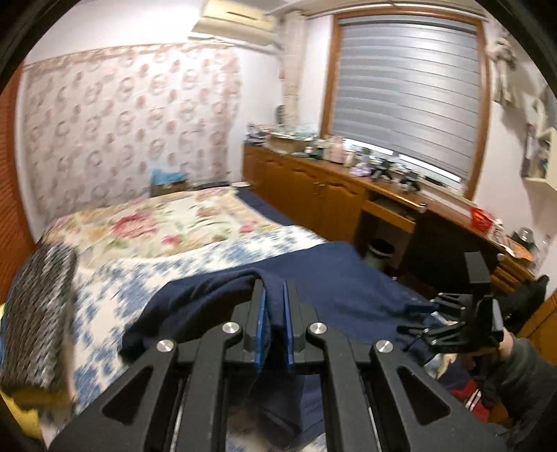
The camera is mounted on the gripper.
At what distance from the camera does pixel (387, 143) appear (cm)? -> Depth: 152.2 centimeters.
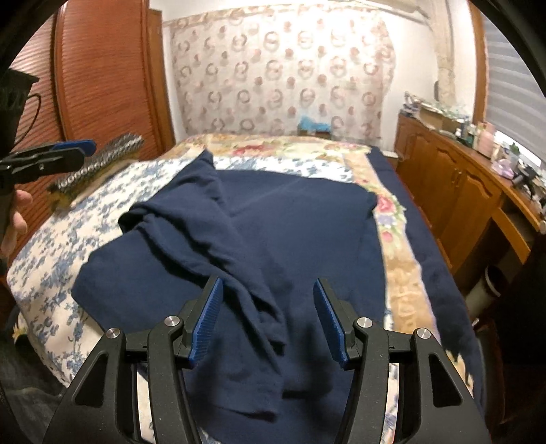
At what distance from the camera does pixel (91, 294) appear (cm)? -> Depth: 13.2 centimeters.
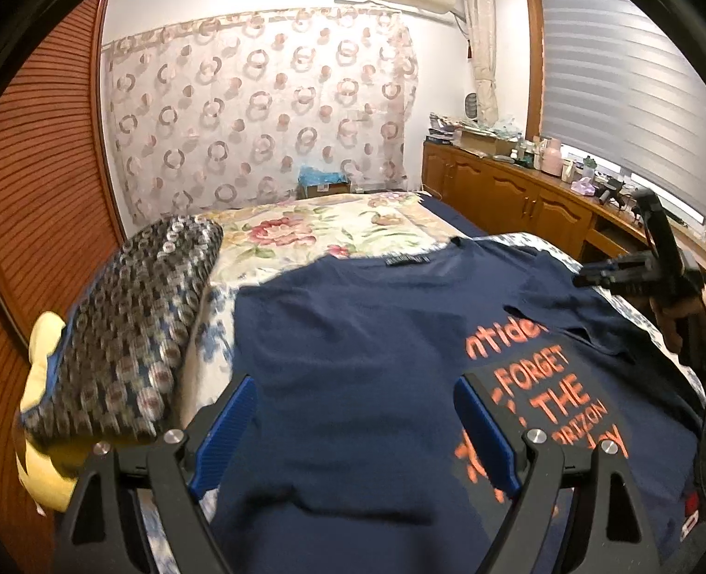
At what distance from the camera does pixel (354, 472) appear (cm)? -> Depth: 15.0 centimeters.
